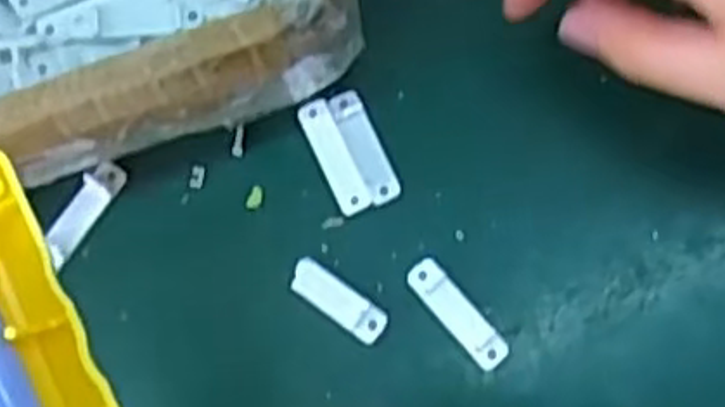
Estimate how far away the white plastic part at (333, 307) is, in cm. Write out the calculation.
Opposite edges: (294, 268), (382, 334)
Actual span ≈ 3.3 cm
Span in pixels = √((382 − 294)² + (334 − 268)²) = 110 px
Focal length ≈ 1050 px
Depth = focal length × actual span ÷ span in pixels = 1050 × 3.3 ÷ 110 = 31.5 cm
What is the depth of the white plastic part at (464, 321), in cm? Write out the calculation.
Opposite edges: (414, 265), (500, 363)
Actual span ≈ 3.9 cm
Span in pixels = √((500 − 414)² + (363 − 265)²) = 130 px
Depth = focal length × actual span ÷ span in pixels = 1050 × 3.9 ÷ 130 = 31.5 cm
